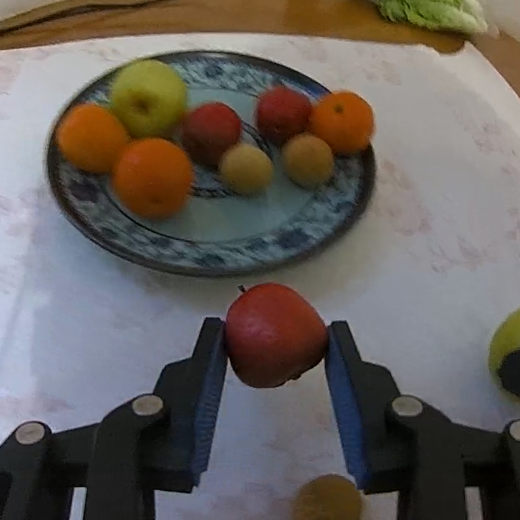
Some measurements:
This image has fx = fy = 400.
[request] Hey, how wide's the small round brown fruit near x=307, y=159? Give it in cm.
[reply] 2.5
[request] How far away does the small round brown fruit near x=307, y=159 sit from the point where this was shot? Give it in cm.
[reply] 19.5
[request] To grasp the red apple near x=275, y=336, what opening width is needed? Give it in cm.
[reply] 2.8
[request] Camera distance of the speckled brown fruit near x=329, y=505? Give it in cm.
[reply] 10.4
